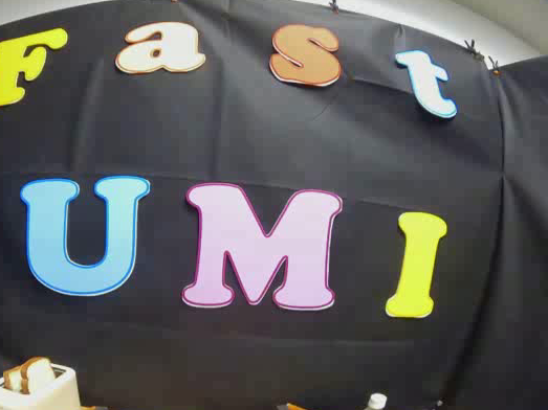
1. How much greater is the camera distance to point (38, 324) than to the white toaster at pixel (28, 402)?
(A) 4.1 cm (B) 26.1 cm (C) 7.5 cm (D) 14.0 cm
B
2. From this vantage point, how far off is point (127, 231)?
(A) 44.1 cm (B) 72.8 cm
B
3. How far is point (428, 351) from me, looking through this camera?
(A) 52.5 cm (B) 83.8 cm (C) 32.9 cm
B
4. depth of point (319, 236)
(A) 169.0 cm (B) 81.5 cm
B
5. What depth would a depth sensor at the camera report for point (289, 264)?
(A) 225.5 cm (B) 133.6 cm (C) 46.9 cm (D) 79.1 cm
D
6. Does point (350, 300) sit beyond the 100 cm mark from the camera?
(A) Yes (B) No
B
7. How much distance separates the camera from point (91, 403)?
(A) 261.8 cm (B) 531.0 cm (C) 129.1 cm (D) 63.6 cm
D
